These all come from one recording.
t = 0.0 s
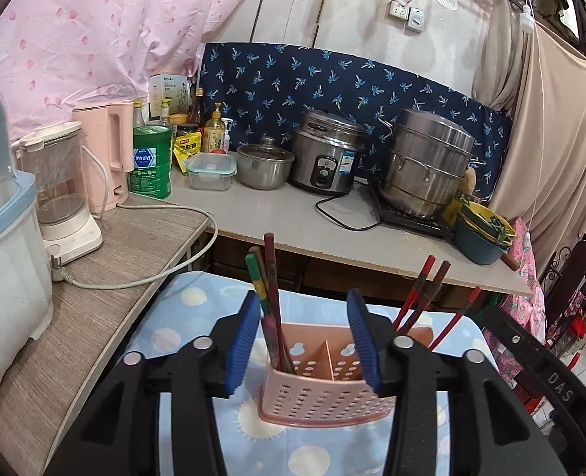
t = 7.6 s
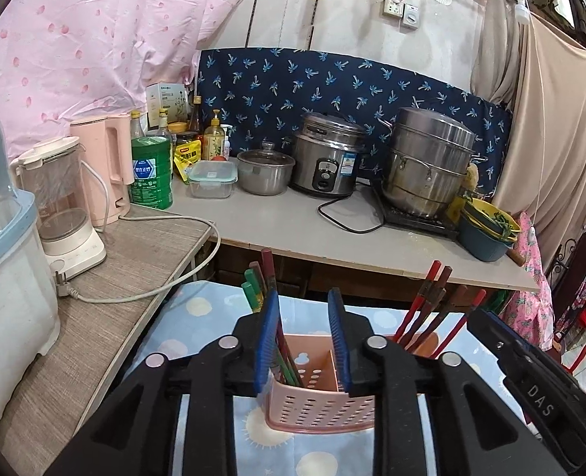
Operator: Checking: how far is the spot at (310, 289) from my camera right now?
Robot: Its depth is about 28.3 in.
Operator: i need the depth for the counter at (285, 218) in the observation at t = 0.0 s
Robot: 25.2 in.
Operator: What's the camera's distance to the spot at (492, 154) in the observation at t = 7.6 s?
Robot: 30.4 in from the camera.
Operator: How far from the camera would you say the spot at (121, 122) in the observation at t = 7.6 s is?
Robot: Approximately 14.3 in.
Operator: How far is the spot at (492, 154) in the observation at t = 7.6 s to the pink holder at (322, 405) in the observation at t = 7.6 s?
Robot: About 45.0 in, straight-line.
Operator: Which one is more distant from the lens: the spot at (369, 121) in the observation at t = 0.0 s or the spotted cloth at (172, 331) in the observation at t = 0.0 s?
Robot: The spot at (369, 121) in the observation at t = 0.0 s is further away.
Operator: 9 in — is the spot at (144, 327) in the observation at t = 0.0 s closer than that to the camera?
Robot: No
